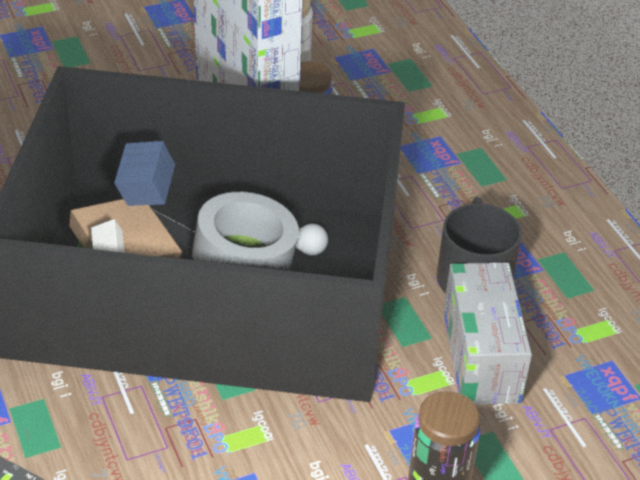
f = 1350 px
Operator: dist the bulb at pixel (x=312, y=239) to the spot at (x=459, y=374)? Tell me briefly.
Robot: Straight line: 0.8 ft.
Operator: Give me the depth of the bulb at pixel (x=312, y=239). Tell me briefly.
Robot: Estimated at 5.1 ft.
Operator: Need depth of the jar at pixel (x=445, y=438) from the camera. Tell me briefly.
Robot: 4.0 ft from the camera.
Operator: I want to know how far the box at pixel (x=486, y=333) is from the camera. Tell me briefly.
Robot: Roughly 4.6 ft from the viewpoint.
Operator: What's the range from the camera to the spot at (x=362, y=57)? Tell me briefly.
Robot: 6.1 ft or so.
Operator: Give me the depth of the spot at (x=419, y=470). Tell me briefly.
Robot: Around 4.2 ft.
